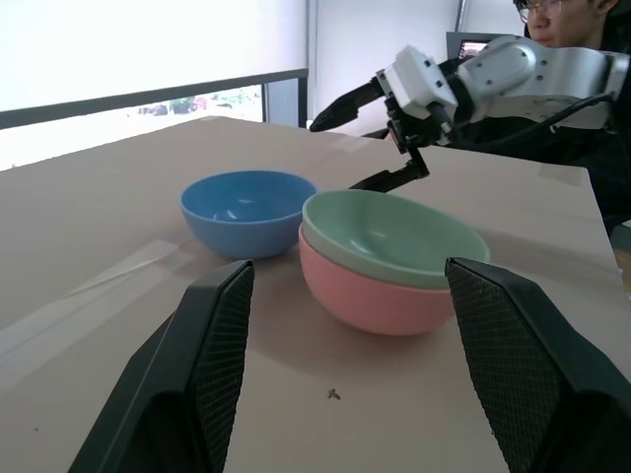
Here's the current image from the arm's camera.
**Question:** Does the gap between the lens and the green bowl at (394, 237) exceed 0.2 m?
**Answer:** yes

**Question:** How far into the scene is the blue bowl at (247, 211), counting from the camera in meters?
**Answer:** ~0.45 m

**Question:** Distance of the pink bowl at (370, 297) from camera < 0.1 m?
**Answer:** no

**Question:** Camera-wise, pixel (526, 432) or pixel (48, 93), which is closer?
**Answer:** pixel (526, 432)

